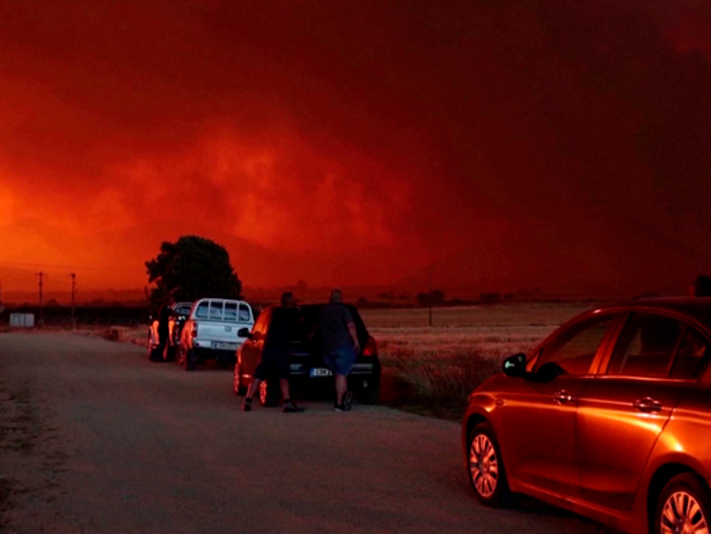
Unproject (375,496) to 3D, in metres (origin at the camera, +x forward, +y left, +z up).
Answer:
(9.50, -0.18, -2.04)

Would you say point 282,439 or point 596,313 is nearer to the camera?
point 596,313

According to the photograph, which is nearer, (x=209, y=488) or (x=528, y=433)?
(x=528, y=433)

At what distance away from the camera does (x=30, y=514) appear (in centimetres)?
894

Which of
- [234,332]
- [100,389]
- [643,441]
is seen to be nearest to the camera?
[643,441]

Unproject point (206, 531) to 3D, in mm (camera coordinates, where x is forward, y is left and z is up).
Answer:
(8158, 1134, -2017)

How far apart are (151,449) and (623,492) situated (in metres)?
7.01

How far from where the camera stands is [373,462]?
11452 millimetres

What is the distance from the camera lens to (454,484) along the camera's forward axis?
33.2 ft

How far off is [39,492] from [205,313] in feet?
70.7

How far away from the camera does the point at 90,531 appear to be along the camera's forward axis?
8.27m

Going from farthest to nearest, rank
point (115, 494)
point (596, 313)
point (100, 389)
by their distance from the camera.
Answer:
point (100, 389) > point (115, 494) > point (596, 313)

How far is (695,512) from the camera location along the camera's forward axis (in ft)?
20.5

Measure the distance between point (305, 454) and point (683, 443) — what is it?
6.38 metres

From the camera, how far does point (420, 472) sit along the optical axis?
10800mm

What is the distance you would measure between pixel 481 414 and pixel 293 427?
593cm

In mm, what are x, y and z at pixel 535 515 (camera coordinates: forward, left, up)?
(8699, -1466, -2023)

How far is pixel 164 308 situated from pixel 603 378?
27963 mm

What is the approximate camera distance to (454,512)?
8.81 metres

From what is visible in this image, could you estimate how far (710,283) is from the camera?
1142 cm

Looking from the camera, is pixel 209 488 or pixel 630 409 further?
pixel 209 488

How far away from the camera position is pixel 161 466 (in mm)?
11306

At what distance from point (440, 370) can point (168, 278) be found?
4088 centimetres
